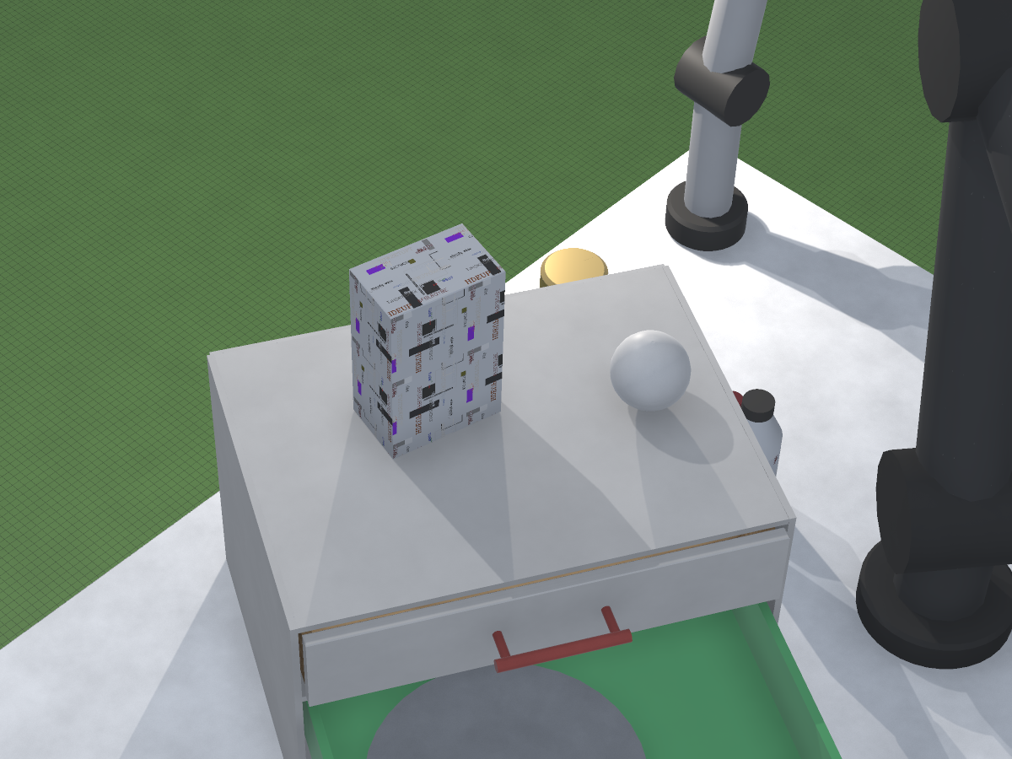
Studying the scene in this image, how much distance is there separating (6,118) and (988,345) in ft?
7.096

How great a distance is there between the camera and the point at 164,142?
366.5 cm

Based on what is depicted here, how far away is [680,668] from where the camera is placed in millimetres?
1987

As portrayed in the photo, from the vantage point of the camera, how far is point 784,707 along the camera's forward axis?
194.2 cm

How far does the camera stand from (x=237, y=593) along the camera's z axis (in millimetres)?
2140

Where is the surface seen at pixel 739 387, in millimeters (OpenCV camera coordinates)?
(232, 8, 2350)

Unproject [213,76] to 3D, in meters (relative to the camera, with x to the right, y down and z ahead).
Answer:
(-0.469, -0.486, 3.780)

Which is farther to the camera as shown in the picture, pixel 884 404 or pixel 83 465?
pixel 83 465

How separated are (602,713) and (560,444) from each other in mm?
224

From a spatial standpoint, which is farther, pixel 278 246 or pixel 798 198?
pixel 278 246

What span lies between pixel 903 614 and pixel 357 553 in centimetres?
54.9

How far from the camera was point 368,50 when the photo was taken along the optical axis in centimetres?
383.6

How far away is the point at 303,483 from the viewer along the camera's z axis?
1.891m

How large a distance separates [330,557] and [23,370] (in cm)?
158.3

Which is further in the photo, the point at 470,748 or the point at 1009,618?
the point at 1009,618

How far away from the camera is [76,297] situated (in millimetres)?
3423

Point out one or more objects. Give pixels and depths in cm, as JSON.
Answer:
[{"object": "box", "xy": [427, 339], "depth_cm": 183.5}]

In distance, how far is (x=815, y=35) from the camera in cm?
389.1
